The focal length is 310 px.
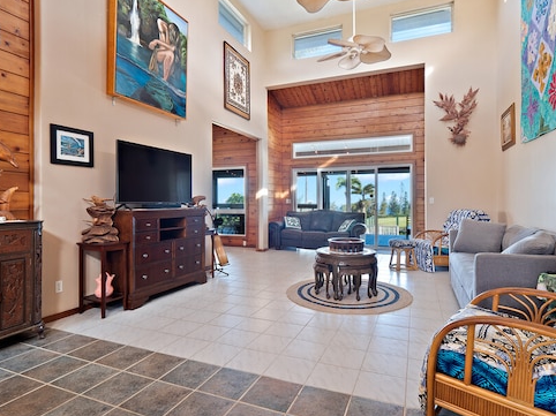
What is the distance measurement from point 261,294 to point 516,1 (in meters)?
5.56

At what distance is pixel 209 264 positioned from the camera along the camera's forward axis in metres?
5.53

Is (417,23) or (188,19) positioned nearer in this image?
(188,19)

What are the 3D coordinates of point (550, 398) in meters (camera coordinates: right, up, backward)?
(1.15, -0.80, -1.20)

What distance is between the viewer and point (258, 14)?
273 inches

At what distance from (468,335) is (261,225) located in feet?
21.1

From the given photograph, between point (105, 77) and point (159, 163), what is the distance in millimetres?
1079

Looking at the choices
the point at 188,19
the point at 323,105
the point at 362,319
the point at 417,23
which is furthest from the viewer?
the point at 323,105

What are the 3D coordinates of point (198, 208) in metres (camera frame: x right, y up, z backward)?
(-1.08, -0.01, -4.57)

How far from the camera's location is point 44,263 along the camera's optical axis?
127 inches

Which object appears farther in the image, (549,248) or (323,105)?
(323,105)

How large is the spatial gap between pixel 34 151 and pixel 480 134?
6.70 meters

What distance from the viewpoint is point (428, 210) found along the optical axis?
6.15 m

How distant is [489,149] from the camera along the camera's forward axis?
565 centimetres

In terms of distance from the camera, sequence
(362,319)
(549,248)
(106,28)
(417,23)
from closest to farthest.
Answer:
(549,248)
(362,319)
(106,28)
(417,23)

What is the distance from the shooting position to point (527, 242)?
8.01 ft

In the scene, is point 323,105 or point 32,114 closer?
point 32,114

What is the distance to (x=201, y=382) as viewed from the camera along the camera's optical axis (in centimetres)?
203

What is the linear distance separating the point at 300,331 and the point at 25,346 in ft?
7.26

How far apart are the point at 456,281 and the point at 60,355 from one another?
150 inches

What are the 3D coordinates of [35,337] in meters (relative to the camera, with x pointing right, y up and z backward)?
(-2.05, -1.11, -2.86)

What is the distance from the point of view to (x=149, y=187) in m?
4.05

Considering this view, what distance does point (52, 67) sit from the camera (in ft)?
10.9
